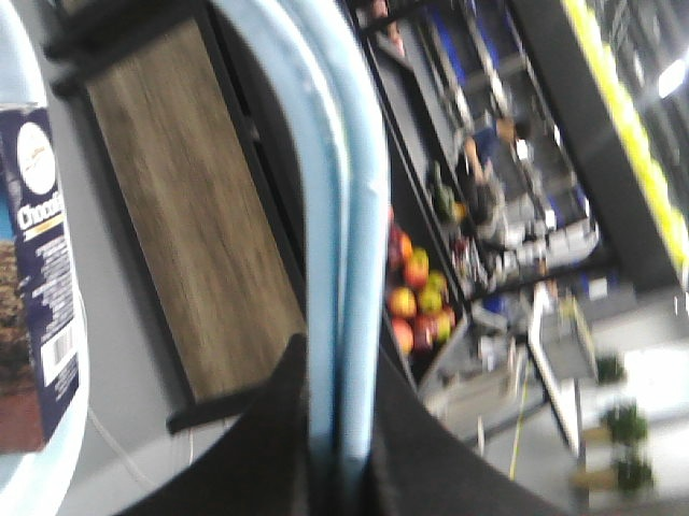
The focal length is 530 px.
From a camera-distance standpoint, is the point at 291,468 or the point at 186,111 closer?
the point at 291,468

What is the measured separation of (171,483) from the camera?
6.3 cm

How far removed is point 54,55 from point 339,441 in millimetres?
1799

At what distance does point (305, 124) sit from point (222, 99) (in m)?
1.329

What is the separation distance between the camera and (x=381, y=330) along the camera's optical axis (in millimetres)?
1164

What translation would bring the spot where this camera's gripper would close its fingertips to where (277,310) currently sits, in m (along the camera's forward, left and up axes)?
(1.219, 0.138, -0.162)

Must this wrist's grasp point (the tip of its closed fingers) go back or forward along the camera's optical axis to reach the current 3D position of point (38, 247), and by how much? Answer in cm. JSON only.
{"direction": "forward", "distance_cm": 10.5}

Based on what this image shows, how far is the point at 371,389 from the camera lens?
0.088 meters

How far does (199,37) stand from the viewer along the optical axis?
1354mm

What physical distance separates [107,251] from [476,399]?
1.185 meters

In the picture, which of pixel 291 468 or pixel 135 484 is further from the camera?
pixel 135 484

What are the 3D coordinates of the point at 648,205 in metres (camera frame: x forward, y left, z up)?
(1.669, -0.989, 0.089)

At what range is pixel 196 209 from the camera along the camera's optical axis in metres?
1.421

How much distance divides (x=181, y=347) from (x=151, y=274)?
225 mm

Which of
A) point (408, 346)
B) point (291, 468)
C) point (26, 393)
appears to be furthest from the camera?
point (408, 346)

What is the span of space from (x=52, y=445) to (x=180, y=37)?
4.303 ft

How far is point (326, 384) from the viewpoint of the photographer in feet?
0.283

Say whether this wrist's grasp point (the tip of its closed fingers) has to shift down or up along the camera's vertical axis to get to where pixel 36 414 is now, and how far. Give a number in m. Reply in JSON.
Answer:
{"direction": "down", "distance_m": 0.043}

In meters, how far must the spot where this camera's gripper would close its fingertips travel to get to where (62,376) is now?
0.174

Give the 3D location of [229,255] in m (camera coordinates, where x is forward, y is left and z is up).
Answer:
(1.388, 0.266, -0.055)

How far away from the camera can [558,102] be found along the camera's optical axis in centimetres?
199.1

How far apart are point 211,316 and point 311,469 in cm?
140.1

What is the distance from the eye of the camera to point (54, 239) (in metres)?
0.243

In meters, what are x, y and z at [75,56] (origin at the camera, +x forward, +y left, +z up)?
(1.595, 0.762, 0.532)

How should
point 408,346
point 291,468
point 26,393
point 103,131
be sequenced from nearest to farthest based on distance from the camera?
point 291,468, point 26,393, point 408,346, point 103,131

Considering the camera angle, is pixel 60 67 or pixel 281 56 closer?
pixel 281 56

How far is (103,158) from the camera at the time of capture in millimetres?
1571
